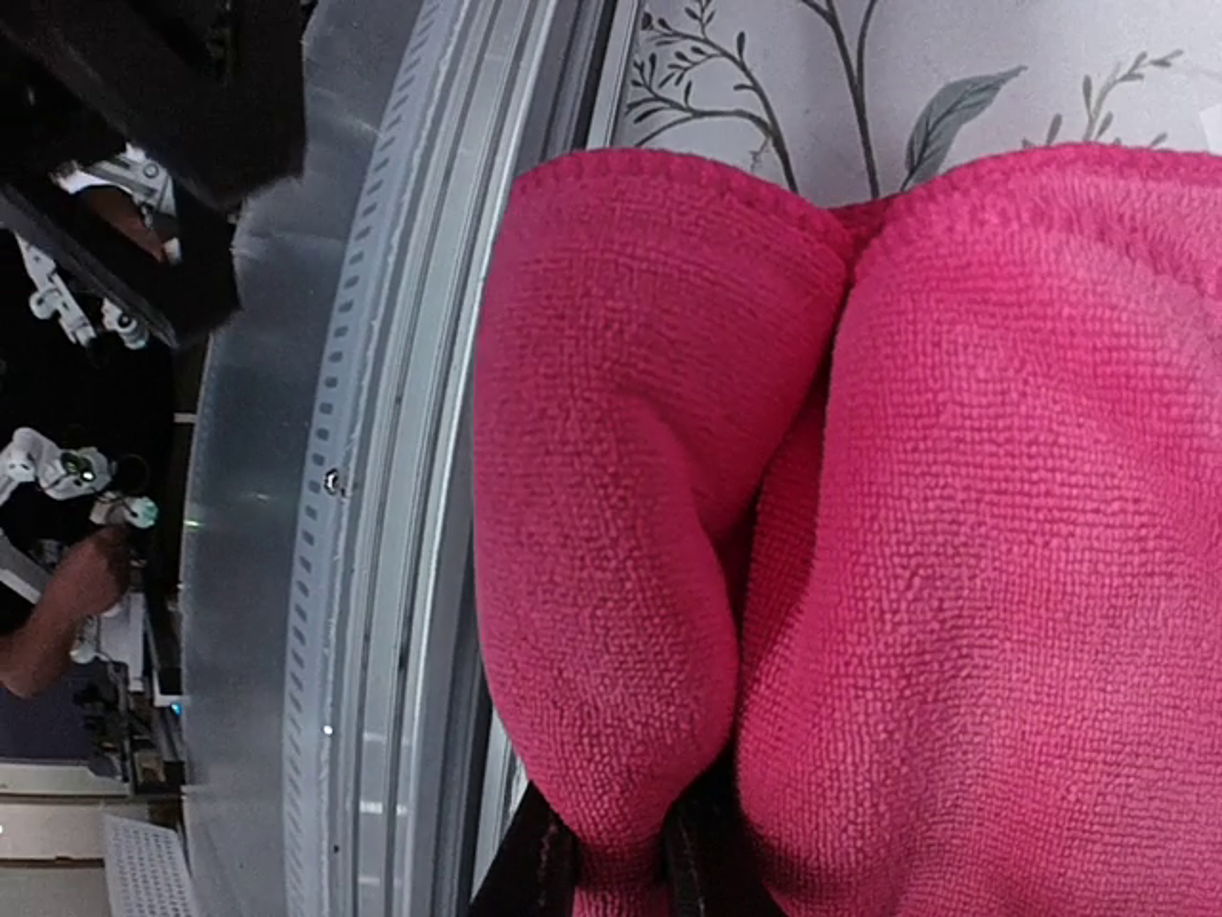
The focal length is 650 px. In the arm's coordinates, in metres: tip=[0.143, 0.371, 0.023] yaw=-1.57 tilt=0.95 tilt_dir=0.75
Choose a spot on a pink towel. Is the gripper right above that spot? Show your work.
Pink towel: pixel (850, 488)
Going straight down, the gripper lands at: (700, 759)
Error right in the image ≈ 0.042 m
Error up in the image ≈ 0.043 m
Image right, in the arm's axes = (cos(yaw), sin(yaw)) = (cos(-1.57), sin(-1.57)) = (0.001, -1.000)
Image up, in the arm's axes = (-sin(yaw), cos(yaw)) = (1.000, 0.001)
Move = error right × image right + error up × image up = 0.042 × (0.001, -1.000) + 0.043 × (1.000, 0.001) = (0.043, -0.042) m
Target = tip + move = (0.143, 0.371) + (0.043, -0.042) = (0.186, 0.329) m
Distance to move = √(0.043² + (-0.042)²) = 0.060 m
Lined up (within 0.02 m)? 0.060 ≥ 0.02, so no
